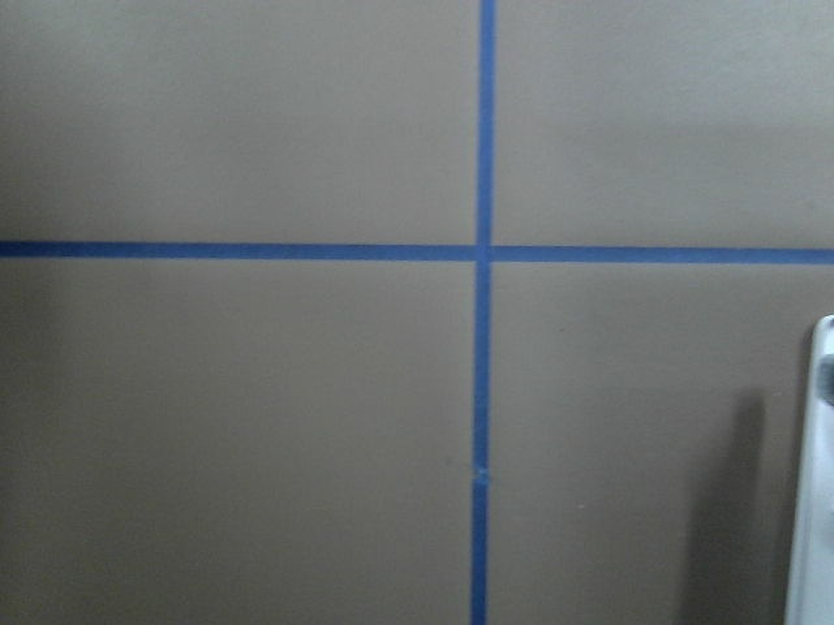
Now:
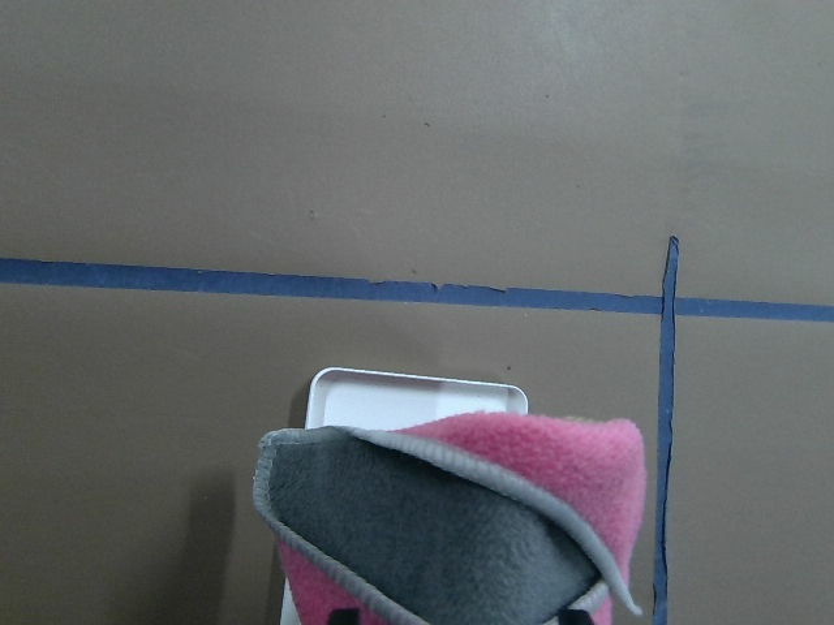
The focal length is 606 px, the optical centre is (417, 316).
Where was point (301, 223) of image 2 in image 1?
[806, 210]
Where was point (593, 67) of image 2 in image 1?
out of view
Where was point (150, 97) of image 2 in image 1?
[704, 130]
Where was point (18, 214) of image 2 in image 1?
[627, 216]
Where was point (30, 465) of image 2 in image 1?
[638, 380]
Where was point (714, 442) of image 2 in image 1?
out of view
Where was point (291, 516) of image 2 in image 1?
out of view
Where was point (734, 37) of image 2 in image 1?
out of view
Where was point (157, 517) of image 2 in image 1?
[715, 419]
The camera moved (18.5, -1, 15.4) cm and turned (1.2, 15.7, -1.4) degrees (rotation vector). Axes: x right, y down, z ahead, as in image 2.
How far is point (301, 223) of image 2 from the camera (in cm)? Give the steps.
Same point in image 1: (806, 210)
Lens distortion: small
With the camera's turn undone = (806, 210) rotated by (-1.2, -15.7, 1.4) degrees = (603, 242)
Disparity in x = 603 − 301 = 302 px
Pixels from centre = 603 − 417 = 186 px
Depth = (focal length × move right − pixels from centre × move ahead) ÷ disparity = (606 × 18.5 − 186 × 15.4) ÷ 302 = (11211 − 2864.4) ÷ 302 = 8346.6 ÷ 302 = 27.6 cm
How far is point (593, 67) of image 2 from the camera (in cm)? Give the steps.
Same point in image 1: out of view, so can't triangulate
Estimated depth ≈ 32.1 cm
